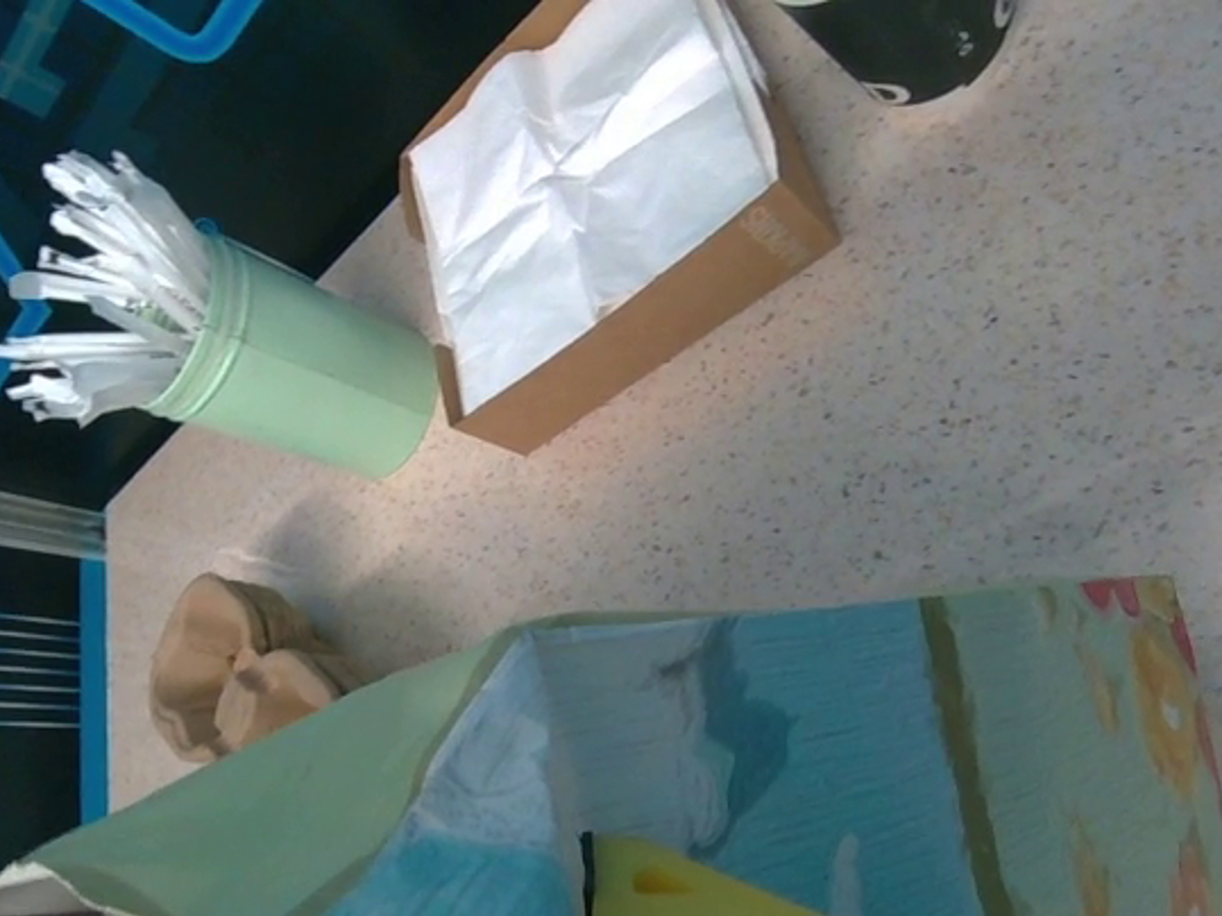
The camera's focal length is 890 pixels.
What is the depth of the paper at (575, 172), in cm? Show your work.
Actual size: about 21.1 cm
Opposite edges: (433, 276), (747, 48)
Size in the image = sqrt((747 - 433)^2 + (276 - 48)^2) = 388 px
Distance = focal length * actual size / size in the image = 890 * 21.1 / 388 = 48.4 cm
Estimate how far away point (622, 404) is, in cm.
46.8
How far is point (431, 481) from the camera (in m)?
0.563
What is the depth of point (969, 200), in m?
0.363
